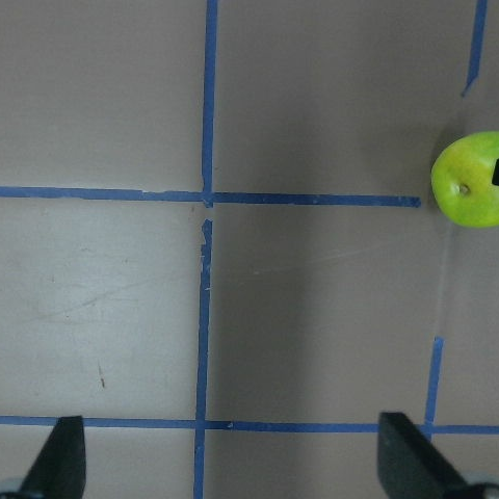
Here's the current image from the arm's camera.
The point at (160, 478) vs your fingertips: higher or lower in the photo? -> lower
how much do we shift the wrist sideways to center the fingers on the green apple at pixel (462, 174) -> right: 215 millimeters
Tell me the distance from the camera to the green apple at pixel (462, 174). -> approx. 408 millimeters
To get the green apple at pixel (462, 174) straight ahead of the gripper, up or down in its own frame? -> up
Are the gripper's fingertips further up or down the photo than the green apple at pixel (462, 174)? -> down
